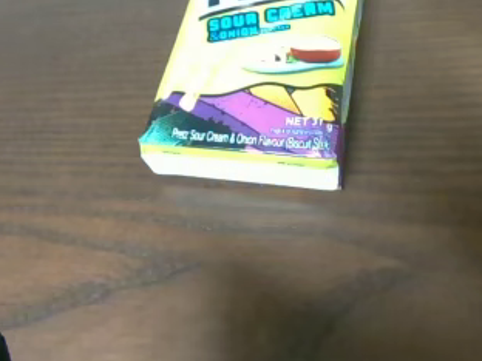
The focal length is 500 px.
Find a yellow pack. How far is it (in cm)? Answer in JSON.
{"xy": [252, 102], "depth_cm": 18.9}
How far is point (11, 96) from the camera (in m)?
0.247
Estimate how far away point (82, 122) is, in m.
0.233
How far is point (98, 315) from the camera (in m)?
0.188
